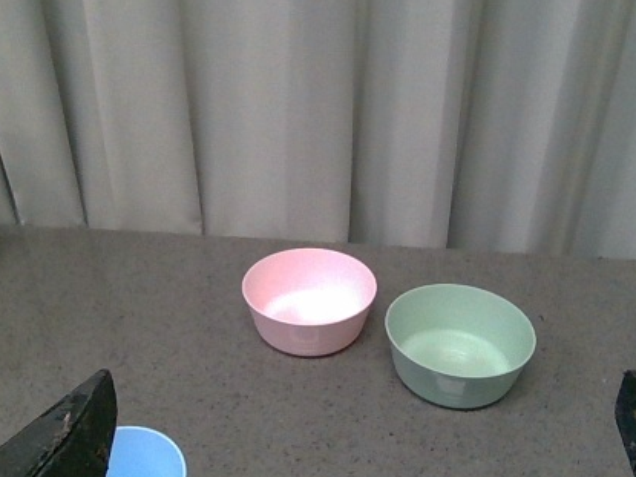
closer one (point (106, 71), point (457, 451)): point (457, 451)
point (106, 71) to point (488, 120) straight line (centimetres): 39.8
true distance point (457, 451) to point (29, 241) (centimetres): 52.6
extra camera distance point (29, 241) compared to point (103, 342) (centimetres): 15.4
point (216, 292) depth (centimetres): 61.2
